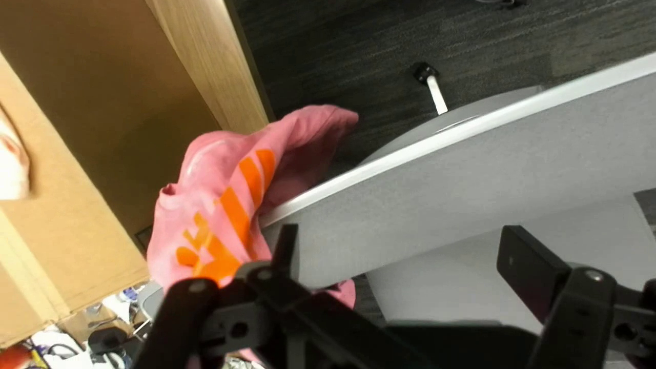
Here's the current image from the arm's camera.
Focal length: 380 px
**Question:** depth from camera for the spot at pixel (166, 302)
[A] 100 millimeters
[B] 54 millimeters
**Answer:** A

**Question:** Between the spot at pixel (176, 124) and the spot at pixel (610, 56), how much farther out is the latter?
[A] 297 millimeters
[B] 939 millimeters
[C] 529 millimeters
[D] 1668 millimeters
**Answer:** C

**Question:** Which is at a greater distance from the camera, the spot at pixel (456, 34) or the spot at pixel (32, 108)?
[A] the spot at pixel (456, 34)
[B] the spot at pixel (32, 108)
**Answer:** A

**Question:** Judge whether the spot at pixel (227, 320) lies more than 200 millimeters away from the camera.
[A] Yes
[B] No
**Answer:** B

